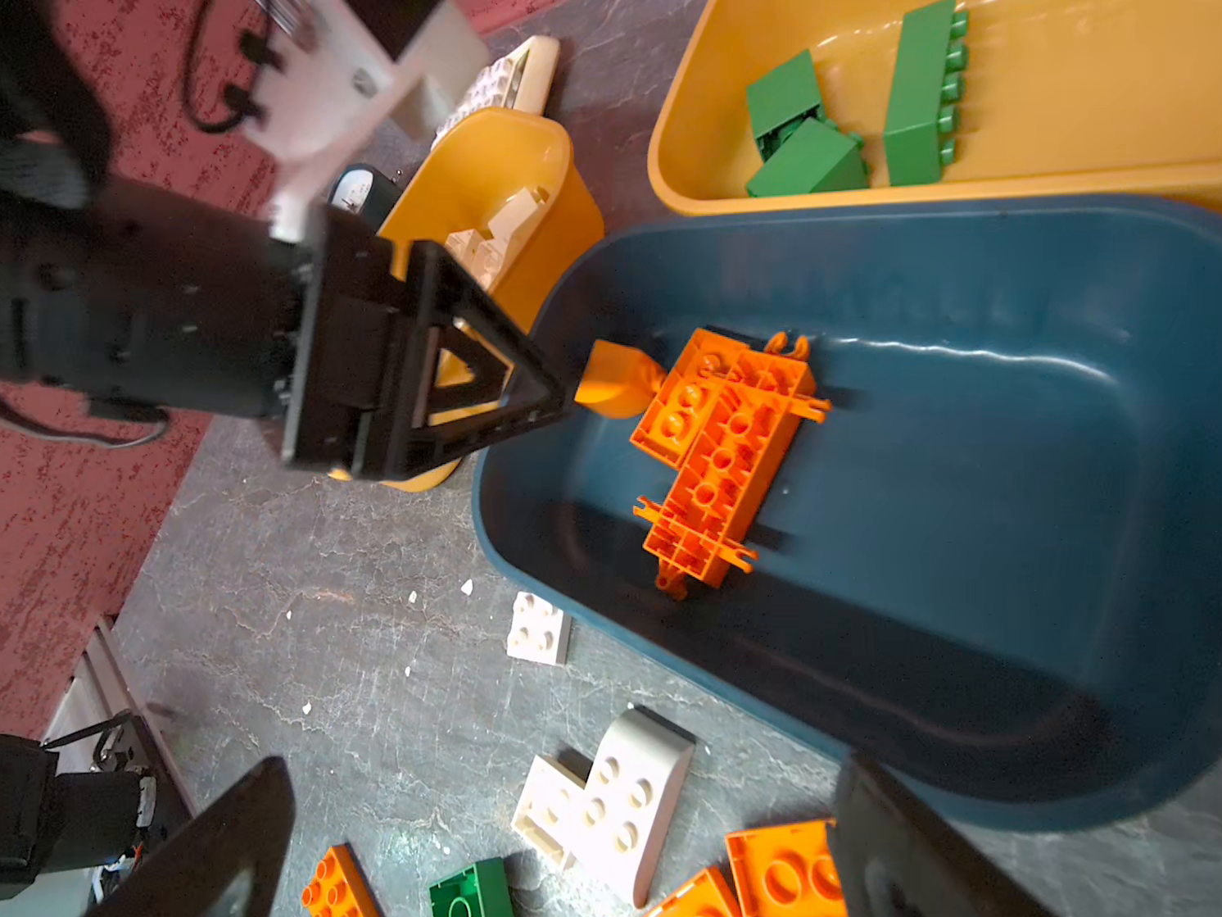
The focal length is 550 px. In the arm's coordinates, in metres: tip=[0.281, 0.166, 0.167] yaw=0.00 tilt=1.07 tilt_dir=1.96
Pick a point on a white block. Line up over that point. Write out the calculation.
White block: pixel (607, 799)
Where the gripper would land: (790, 794)
Gap right in the picture ≈ -0.069 m
Gap up in the picture ≈ -0.003 m
Picture right, in the arm's axes = (cos(yaw), sin(yaw)) = (cos(0.00), sin(0.00)) = (1.000, 0.000)
Picture up, in the arm's axes = (-sin(yaw), cos(yaw)) = (0.000, 1.000)
Move = gap right × picture right + gap up × picture up = -0.069 × (1.000, 0.000) + (-0.003) × (0.000, 1.000) = (-0.069, -0.003) m
Target = tip + move = (0.281, 0.166) + (-0.069, -0.003) = (0.212, 0.163) m
Length of the move = √((-0.069)² + (-0.003)²) = 0.069 m
Lined up before moving (within 0.02 m)? 0.069 ≥ 0.02, so no
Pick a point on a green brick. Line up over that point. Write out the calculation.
Green brick: pixel (472, 915)
Where the gripper would land: (790, 794)
Gap right in the picture ≈ -0.141 m
Gap up in the picture ≈ -0.046 m
Picture right, in the arm's axes = (cos(yaw), sin(yaw)) = (cos(0.00), sin(0.00)) = (1.000, 0.000)
Picture up, in the arm's axes = (-sin(yaw), cos(yaw)) = (0.000, 1.000)
Move = gap right × picture right + gap up × picture up = -0.141 × (1.000, 0.000) + (-0.046) × (0.000, 1.000) = (-0.141, -0.046) m
Target = tip + move = (0.281, 0.166) + (-0.141, -0.046) = (0.140, 0.120) m
Length of the move = √((-0.141)² + (-0.046)²) = 0.148 m
Lined up before moving (within 0.02 m)? 0.148 ≥ 0.02, so no
